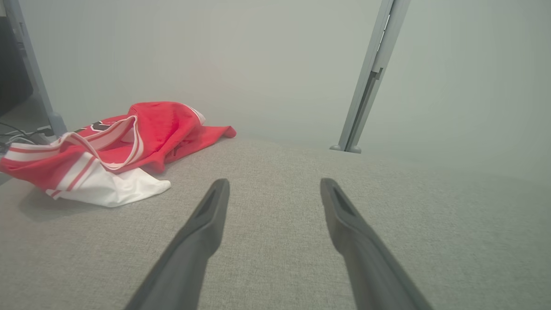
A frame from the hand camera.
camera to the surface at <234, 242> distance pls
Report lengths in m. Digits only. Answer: 0.23
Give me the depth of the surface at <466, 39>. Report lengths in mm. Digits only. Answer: 611
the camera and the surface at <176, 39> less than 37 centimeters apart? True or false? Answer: false
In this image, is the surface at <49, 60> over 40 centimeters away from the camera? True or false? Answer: true
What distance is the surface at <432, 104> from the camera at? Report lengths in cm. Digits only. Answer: 71
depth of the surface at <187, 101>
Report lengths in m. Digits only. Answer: 0.71
